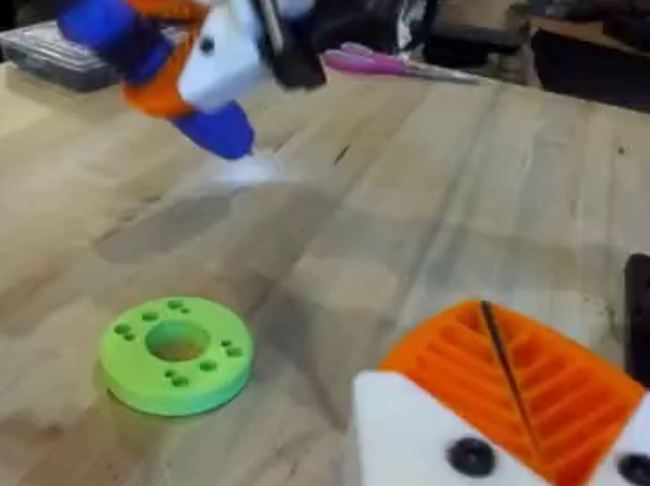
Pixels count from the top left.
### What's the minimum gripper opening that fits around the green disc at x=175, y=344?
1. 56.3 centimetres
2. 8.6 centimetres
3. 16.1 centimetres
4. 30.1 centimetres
2

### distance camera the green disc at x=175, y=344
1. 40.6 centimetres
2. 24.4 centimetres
1

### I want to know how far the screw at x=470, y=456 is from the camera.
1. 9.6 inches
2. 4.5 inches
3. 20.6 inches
2

